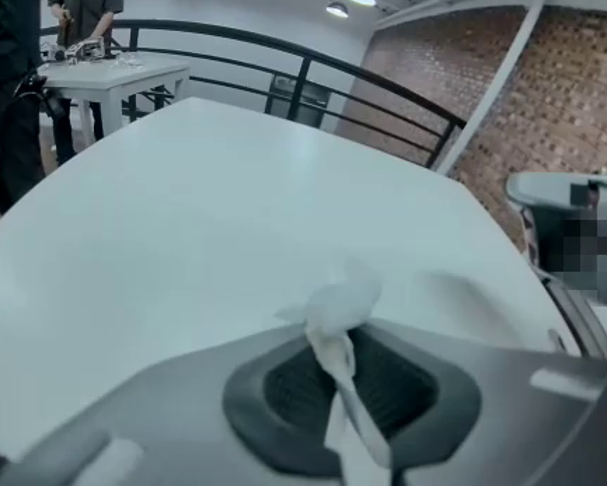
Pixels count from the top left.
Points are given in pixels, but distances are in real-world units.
### What distance separates the spot at (215, 65) from the spot at (440, 104)?
4.6 m

### Can you tell me which is farther away, the spot at (384, 175) or the spot at (359, 266)?
the spot at (384, 175)

### Could you estimate how far the spot at (325, 79) is from the camera?
4.4 m

